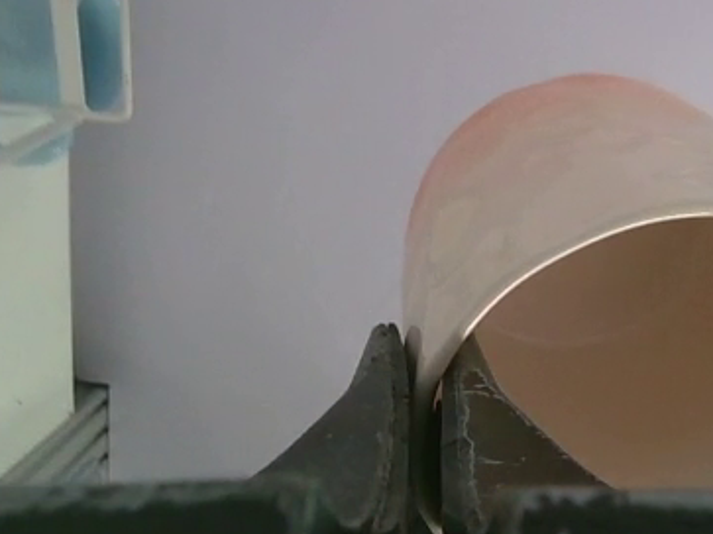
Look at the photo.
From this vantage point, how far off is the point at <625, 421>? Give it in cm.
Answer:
Approximately 18.1 cm.
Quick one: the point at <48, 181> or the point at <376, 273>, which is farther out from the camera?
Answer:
The point at <376, 273>.
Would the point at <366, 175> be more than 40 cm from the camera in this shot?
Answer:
Yes.
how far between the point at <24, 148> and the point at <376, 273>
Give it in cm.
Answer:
Approximately 34.7 cm.
